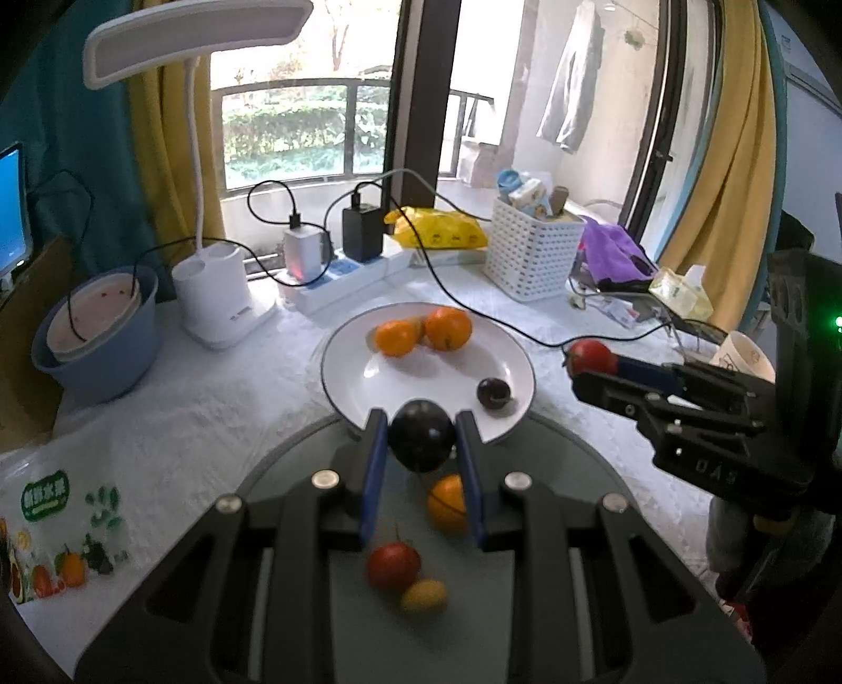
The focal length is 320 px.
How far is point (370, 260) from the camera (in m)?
0.40
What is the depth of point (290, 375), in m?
0.28
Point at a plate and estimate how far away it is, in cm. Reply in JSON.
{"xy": [369, 390], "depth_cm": 26.6}
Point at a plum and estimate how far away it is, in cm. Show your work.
Location: (421, 442)
Opposite edges: (397, 460), (446, 412)
Size in pixels = sqrt((446 - 397)**2 + (460 - 412)**2) = 69 px
Physical size ~ 2.6 cm
Distance = focal length * physical size / size in pixels = 320 * 2.6 / 69 = 12.1 cm
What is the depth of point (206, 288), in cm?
27.9
